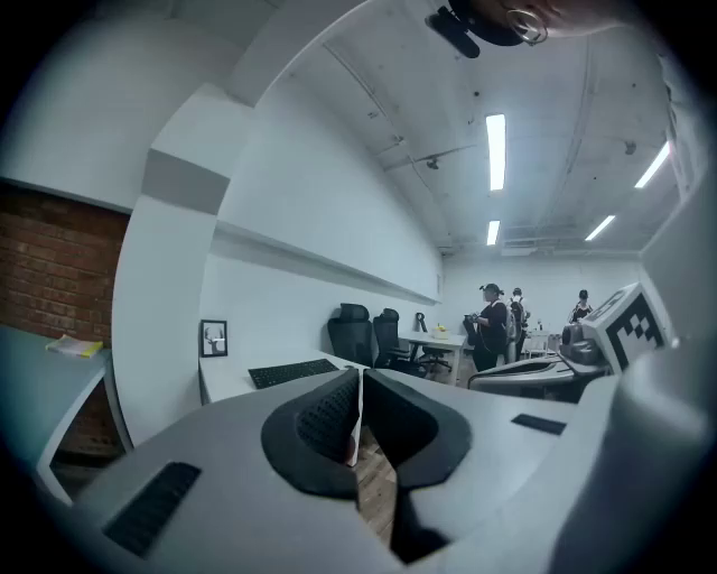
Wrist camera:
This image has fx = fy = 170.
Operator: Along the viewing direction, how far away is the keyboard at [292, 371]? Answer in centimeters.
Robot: About 70.1 centimeters
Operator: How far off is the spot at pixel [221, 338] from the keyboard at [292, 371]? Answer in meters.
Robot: About 0.489 meters
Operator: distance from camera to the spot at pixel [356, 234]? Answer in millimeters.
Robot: About 1607 millimeters
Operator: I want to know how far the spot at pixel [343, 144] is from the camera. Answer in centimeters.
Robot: About 147.7 centimeters
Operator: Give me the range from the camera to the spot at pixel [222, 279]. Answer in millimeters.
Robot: About 824 millimeters
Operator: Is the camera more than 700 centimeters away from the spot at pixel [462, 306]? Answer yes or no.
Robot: No
